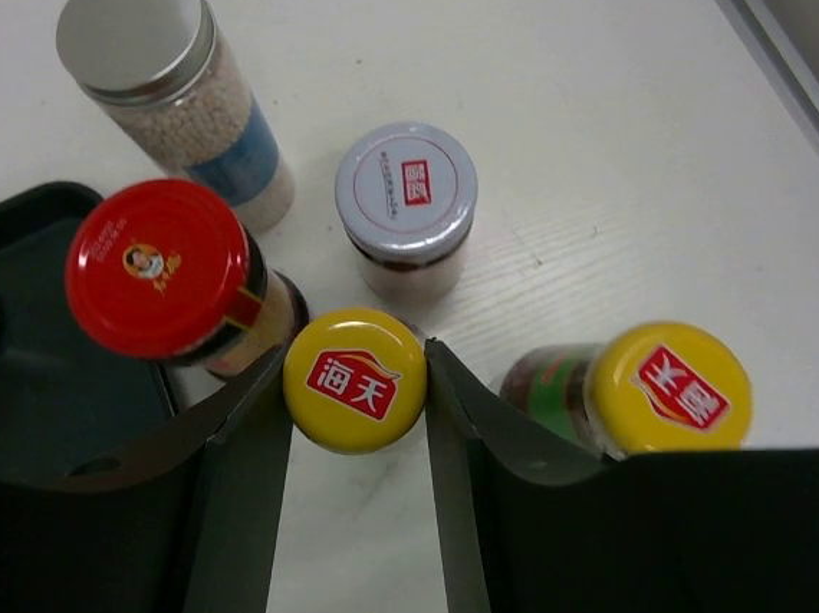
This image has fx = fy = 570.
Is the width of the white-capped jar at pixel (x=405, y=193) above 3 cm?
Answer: Yep.
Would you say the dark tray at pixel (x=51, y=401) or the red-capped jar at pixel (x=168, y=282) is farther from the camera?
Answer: That's the dark tray.
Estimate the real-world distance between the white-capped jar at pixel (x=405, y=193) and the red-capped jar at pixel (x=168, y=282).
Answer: approx 10.2 cm
